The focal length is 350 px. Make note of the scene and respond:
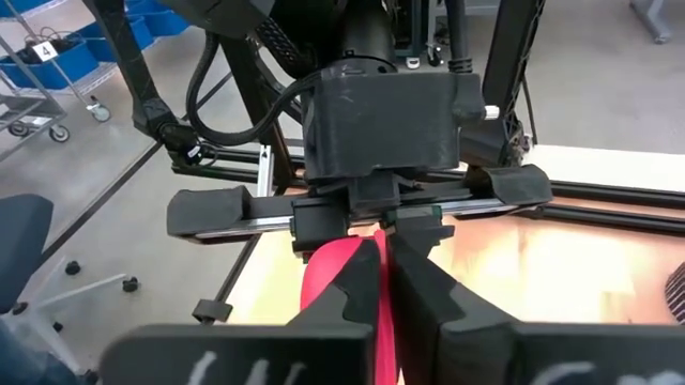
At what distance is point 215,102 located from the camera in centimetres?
265.6

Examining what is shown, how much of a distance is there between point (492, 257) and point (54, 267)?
2.14 meters

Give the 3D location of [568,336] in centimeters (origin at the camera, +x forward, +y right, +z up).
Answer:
(3.5, 2.3, -1.4)

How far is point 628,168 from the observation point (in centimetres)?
57.6

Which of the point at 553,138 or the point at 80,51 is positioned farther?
the point at 80,51

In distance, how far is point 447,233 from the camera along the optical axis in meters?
0.17

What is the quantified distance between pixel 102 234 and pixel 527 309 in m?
2.12

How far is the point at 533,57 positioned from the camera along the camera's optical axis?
241.6 centimetres

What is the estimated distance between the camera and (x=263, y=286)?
53.9 cm

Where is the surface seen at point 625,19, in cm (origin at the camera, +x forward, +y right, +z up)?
(258.7, 212.2, 132.2)

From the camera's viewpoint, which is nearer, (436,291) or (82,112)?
(436,291)

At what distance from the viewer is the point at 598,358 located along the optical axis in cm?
3.6

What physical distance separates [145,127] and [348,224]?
2.039 ft

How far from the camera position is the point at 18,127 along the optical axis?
102.03 inches

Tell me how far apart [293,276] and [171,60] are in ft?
11.11

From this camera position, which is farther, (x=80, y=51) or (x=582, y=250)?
(x=80, y=51)

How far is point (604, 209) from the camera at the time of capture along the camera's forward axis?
531mm
